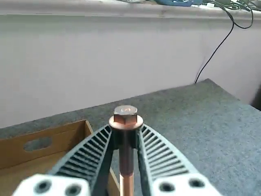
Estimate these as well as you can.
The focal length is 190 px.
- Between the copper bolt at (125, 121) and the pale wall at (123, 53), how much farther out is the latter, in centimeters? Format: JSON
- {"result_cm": 34.1}
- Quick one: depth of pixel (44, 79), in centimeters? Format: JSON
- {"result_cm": 38.2}
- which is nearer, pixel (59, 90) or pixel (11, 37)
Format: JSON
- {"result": "pixel (11, 37)"}
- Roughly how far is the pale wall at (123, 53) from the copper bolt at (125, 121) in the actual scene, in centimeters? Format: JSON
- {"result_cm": 36.1}
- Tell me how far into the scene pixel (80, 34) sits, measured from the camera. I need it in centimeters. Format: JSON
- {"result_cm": 37.1}
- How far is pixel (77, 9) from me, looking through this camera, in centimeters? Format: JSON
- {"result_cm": 33.2}
